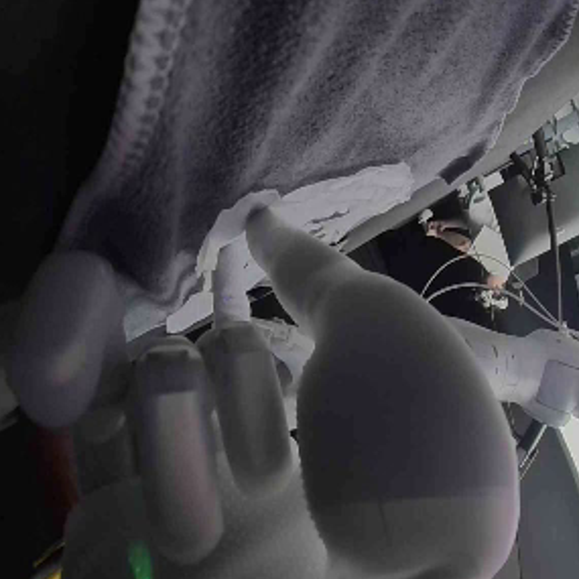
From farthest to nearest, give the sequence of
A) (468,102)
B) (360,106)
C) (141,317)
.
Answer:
(141,317), (468,102), (360,106)

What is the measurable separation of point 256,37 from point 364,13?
0.025 meters

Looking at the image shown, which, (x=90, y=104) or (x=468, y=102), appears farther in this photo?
(x=468, y=102)

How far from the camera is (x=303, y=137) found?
8.9cm

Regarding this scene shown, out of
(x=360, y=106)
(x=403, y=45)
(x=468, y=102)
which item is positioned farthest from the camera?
(x=468, y=102)

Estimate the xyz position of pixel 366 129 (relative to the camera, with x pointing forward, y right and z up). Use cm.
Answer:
(10.4, 3.2, 5.3)

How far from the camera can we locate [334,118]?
0.086 m

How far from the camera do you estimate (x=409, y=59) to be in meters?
0.070

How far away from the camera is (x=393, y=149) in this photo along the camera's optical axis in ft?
0.457

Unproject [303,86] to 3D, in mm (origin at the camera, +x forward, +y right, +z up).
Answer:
(63, 4, 41)

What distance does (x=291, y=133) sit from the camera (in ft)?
0.275

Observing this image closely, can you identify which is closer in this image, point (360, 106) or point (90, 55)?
point (90, 55)

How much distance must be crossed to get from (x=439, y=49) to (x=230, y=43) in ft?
0.229

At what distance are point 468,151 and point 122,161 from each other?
28.0 centimetres

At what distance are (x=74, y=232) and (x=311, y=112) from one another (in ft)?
0.236

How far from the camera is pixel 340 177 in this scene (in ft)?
0.468

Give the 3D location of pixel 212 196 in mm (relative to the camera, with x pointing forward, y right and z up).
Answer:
(91, -26, 26)

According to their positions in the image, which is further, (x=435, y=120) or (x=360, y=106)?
(x=435, y=120)

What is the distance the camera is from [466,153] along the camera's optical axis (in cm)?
22.2

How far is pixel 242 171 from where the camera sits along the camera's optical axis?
8.3 cm

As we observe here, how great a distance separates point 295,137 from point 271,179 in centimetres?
2.4

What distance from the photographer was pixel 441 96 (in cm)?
10.1

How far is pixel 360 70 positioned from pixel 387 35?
0.012m
